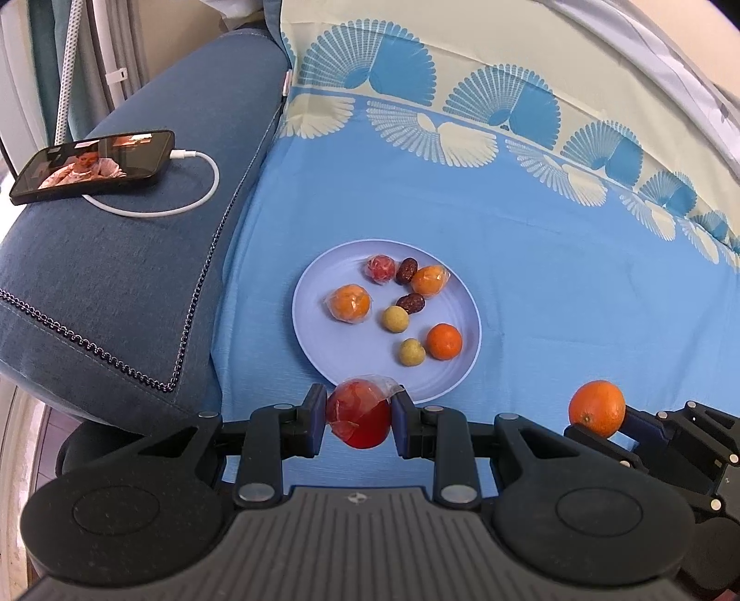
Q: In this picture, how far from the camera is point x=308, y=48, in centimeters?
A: 48.6
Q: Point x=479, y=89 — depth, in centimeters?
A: 54.8
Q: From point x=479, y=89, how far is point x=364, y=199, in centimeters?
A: 36.9
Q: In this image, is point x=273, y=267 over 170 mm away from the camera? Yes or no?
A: yes
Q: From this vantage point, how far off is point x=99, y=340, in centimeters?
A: 17.6
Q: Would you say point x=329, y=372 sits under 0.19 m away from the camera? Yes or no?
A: no
